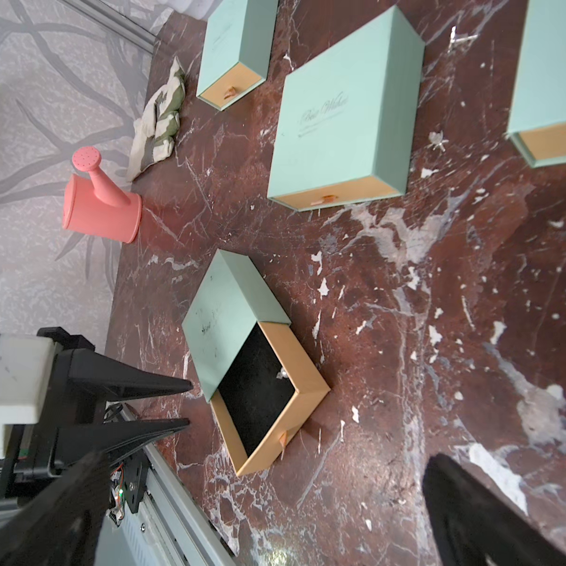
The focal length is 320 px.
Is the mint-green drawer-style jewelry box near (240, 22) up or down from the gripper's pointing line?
In gripper coordinates, pointing straight at the mint-green drawer-style jewelry box near (240, 22) requires the gripper to move up.
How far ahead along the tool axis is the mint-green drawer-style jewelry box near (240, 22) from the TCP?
The remaining forward travel before the fingers are even with the mint-green drawer-style jewelry box near (240, 22) is 12.9 in.
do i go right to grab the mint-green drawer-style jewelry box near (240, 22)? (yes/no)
No
